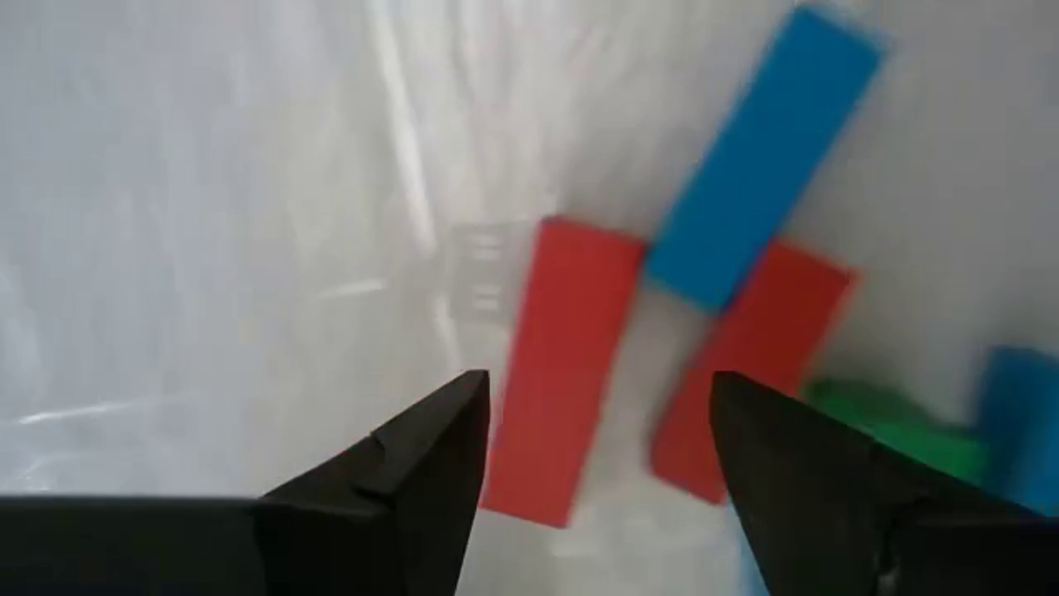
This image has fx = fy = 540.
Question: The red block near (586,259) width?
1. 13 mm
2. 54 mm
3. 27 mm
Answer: 3.

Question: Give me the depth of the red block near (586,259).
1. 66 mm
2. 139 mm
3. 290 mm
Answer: 2.

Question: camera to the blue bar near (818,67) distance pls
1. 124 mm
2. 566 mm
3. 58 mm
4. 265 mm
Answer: 1.

